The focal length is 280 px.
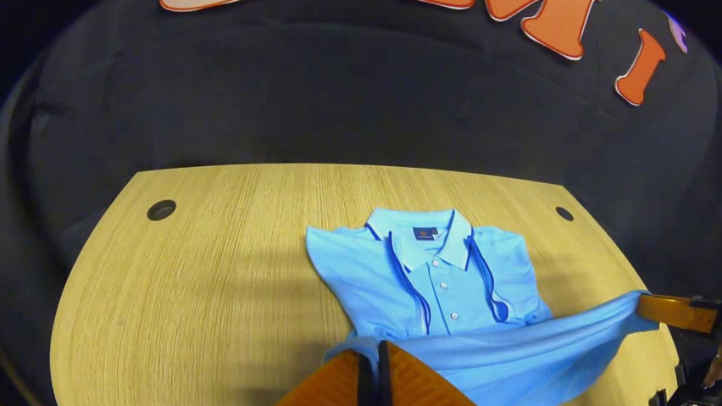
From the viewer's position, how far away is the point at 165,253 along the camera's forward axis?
1.004ft

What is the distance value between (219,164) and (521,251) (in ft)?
1.930

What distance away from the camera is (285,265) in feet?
1.052

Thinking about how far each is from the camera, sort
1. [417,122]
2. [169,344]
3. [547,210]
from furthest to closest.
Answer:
[547,210]
[417,122]
[169,344]

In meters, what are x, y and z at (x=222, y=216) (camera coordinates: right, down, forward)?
(-0.215, 0.018, 0.383)

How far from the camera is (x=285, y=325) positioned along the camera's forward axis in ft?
0.823

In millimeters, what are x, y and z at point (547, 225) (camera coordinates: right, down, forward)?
(400, 40, 481)

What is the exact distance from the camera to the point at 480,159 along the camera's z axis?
1.811 feet

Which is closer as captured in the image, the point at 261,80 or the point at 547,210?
the point at 261,80

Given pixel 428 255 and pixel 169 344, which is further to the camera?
pixel 428 255

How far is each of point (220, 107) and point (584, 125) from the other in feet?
2.424

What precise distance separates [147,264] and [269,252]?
0.188 metres

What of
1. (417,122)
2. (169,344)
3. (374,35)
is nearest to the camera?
(169,344)

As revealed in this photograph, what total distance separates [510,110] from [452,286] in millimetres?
383

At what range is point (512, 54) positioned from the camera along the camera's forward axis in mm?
332

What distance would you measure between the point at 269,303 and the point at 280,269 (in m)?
0.055

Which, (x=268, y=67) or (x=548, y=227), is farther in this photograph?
(x=548, y=227)

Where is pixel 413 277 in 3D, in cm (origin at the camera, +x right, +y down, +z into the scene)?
(6.5, 10.4, 31.9)

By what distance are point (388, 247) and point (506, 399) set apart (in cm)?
25.9

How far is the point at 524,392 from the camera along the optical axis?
15.7cm

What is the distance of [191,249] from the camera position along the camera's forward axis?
1.048 ft

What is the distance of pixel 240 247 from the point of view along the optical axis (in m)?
0.337

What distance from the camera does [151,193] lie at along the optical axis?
0.410 metres
